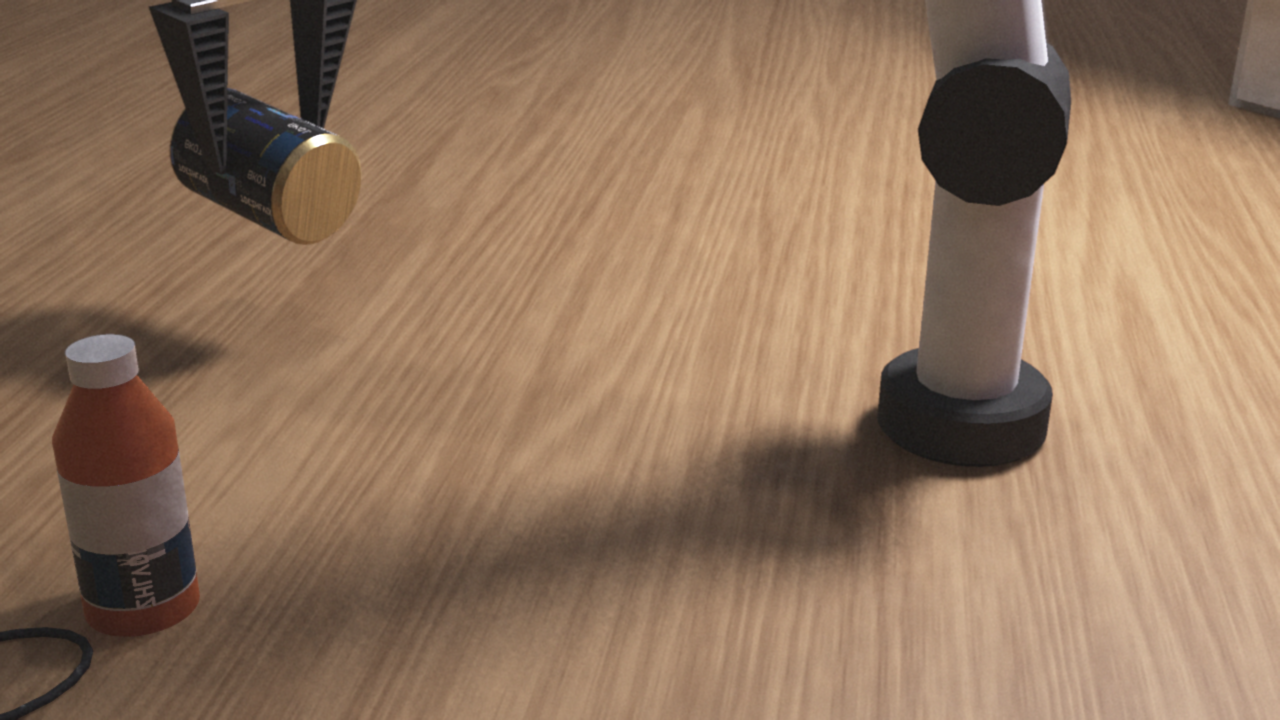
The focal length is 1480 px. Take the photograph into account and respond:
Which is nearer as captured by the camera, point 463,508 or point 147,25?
point 463,508

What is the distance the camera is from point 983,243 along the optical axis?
82.7 centimetres

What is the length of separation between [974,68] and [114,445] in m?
0.467

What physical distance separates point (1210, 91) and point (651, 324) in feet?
2.854

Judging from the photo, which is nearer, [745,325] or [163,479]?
[163,479]

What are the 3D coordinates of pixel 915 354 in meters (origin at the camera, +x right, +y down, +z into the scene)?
(0.171, -0.003, 0.924)

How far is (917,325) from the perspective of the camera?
1048 mm

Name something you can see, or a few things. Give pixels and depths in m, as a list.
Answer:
- bottle [123, 494]: 0.681 m

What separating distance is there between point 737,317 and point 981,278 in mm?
254

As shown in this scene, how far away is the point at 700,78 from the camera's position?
163.8cm

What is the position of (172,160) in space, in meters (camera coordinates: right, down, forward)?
(-0.306, -0.131, 0.971)

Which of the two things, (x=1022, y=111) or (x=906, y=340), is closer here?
(x=1022, y=111)

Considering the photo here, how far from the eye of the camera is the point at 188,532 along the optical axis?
0.722 meters

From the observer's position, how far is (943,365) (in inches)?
34.16

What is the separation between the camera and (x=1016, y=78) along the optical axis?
2.532ft

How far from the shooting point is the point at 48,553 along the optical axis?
778 millimetres

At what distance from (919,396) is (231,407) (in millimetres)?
423

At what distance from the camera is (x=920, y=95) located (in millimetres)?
1583
